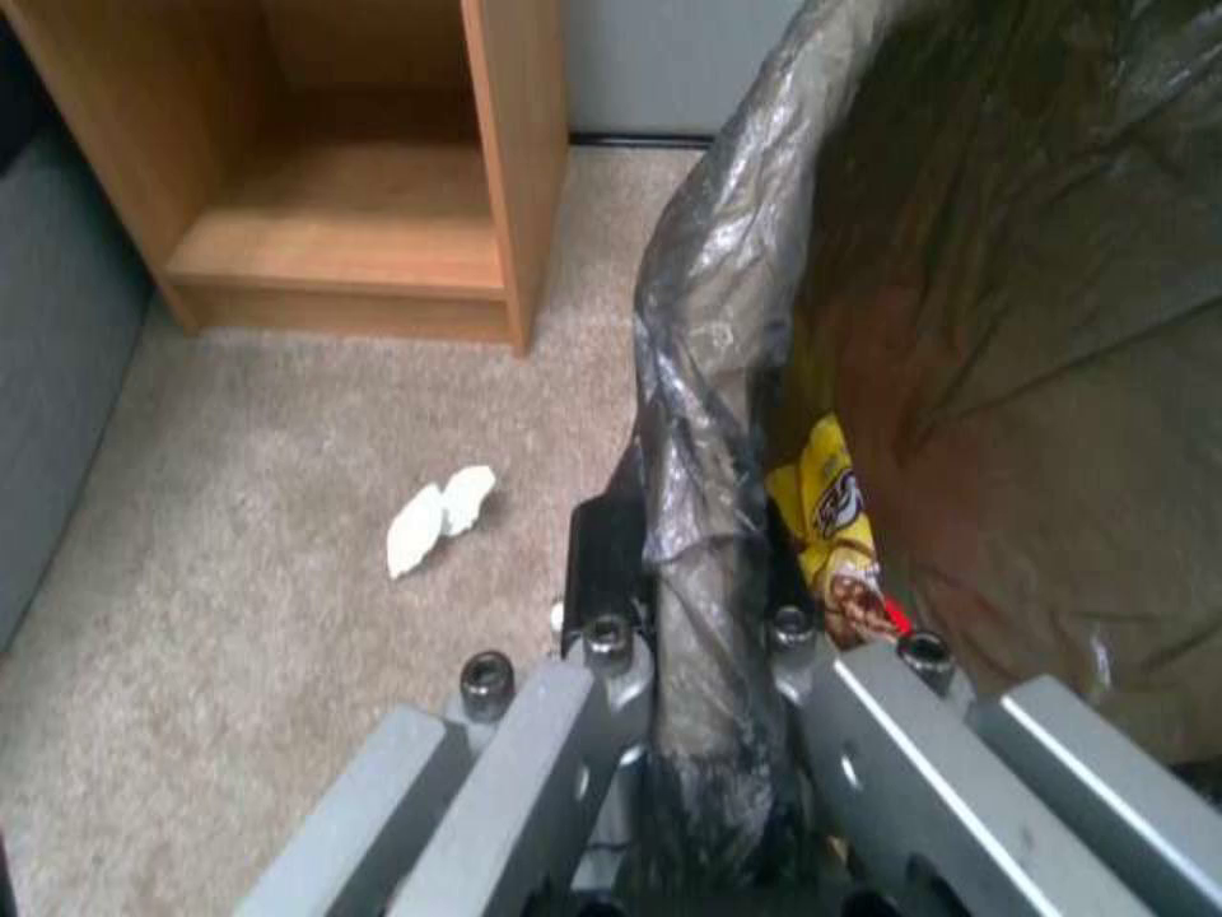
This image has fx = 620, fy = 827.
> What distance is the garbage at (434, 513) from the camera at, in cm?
around 57.3 cm
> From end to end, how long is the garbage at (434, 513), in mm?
around 111 mm
